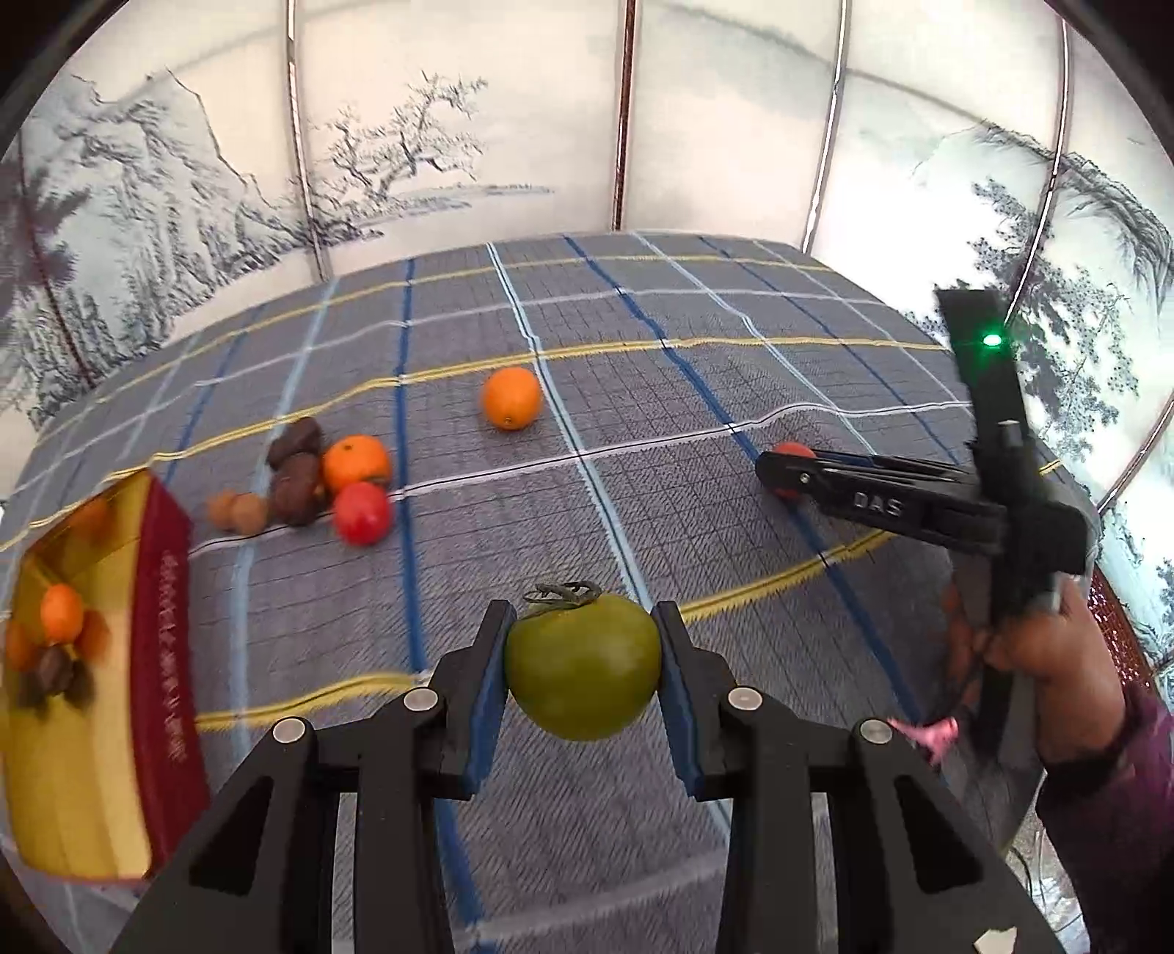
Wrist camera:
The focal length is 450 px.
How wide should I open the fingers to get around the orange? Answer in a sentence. I'd put it at 0.04 metres.
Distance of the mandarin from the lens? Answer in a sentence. It's about 0.22 metres away.
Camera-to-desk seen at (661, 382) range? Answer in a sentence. I'd estimate 0.31 metres.
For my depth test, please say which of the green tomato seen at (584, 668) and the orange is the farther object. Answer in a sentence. The orange is more distant.
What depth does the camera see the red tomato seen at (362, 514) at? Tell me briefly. 0.20 metres, roughly.
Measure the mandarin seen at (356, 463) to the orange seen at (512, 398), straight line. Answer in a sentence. They're about 0.09 metres apart.
